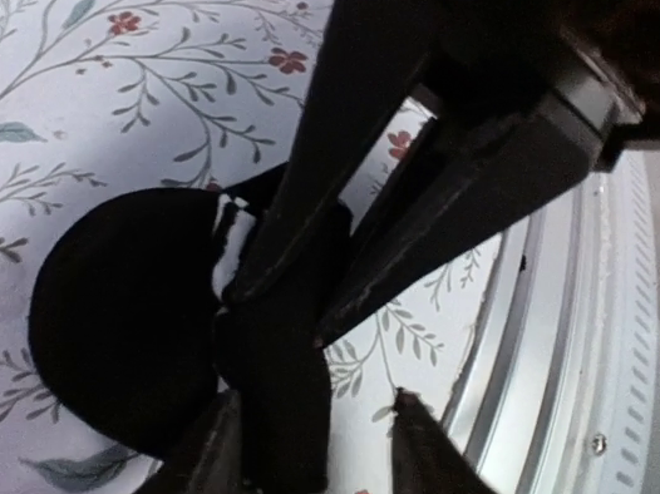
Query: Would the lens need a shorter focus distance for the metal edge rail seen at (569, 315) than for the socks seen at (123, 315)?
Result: No.
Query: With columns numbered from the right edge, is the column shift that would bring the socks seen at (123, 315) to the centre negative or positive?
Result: Negative.
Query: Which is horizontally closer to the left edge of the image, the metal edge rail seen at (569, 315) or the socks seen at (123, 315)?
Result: The socks.
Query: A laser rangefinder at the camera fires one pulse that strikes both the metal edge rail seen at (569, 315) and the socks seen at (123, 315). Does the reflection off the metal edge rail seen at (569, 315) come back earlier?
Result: No.
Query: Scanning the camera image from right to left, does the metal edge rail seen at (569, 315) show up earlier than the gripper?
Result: Yes.
